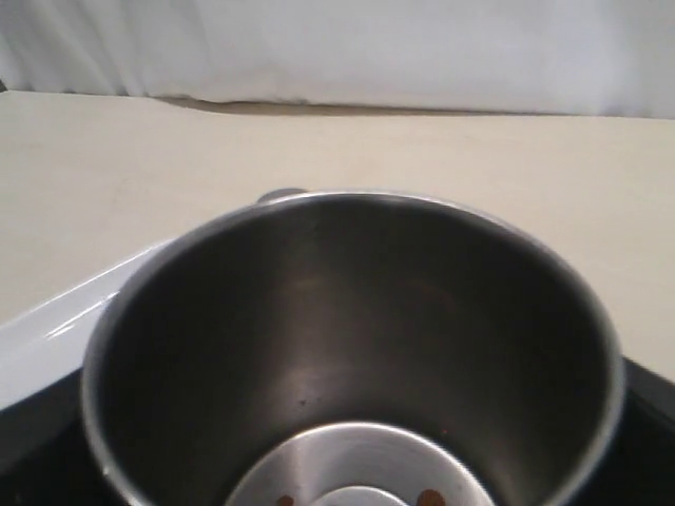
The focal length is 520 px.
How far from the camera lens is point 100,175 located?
0.448m

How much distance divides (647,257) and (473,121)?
185mm

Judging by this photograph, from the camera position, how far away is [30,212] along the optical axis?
16.39 inches

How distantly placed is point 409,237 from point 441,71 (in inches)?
12.78

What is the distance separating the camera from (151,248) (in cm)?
32.5

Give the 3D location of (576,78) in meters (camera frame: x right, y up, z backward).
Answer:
(0.169, 0.109, -0.370)

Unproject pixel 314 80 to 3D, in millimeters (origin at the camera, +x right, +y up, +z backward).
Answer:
(-19, 131, -448)

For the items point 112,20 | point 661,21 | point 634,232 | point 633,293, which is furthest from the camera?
point 112,20

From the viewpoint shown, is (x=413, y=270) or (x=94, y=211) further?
(x=94, y=211)

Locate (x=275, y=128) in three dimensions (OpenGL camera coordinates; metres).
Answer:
(-0.055, 0.093, -0.462)

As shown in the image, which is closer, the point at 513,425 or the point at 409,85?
the point at 513,425

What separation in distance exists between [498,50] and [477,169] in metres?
0.098

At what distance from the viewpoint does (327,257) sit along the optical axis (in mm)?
116

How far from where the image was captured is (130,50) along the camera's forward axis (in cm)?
55.9

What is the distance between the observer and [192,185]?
0.403 metres

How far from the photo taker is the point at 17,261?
35.9 cm

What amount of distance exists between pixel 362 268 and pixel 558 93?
12.80 inches

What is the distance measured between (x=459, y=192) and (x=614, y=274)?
0.107 metres

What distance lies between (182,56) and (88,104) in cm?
17.8

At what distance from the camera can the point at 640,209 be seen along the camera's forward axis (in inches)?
11.25

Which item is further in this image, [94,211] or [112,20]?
[112,20]

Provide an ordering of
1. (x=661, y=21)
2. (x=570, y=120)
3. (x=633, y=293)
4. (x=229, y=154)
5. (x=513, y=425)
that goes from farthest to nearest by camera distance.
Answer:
(x=229, y=154) → (x=570, y=120) → (x=661, y=21) → (x=633, y=293) → (x=513, y=425)

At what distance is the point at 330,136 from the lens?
0.429 meters
